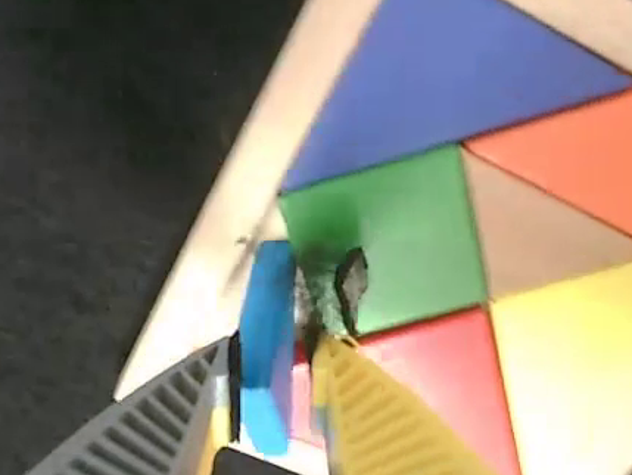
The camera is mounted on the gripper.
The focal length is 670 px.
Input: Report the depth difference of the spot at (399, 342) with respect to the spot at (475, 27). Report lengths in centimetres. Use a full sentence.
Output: Along the optical axis, the spot at (399, 342) lies beyond the spot at (475, 27) by 2.7 cm.
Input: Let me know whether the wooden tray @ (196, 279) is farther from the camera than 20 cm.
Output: no
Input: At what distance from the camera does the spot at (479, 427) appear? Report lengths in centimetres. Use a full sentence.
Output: The estimated depth of the spot at (479, 427) from the camera is 15.4 cm.
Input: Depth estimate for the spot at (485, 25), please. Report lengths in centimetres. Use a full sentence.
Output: From where the picture was taken, the spot at (485, 25) is about 11.6 cm away.
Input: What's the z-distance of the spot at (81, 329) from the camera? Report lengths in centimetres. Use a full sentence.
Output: Seen from the camera, the spot at (81, 329) lies at a depth of 14.6 cm.
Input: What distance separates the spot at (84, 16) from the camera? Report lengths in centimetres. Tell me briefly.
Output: The scene depth at the spot at (84, 16) is 11.7 cm.
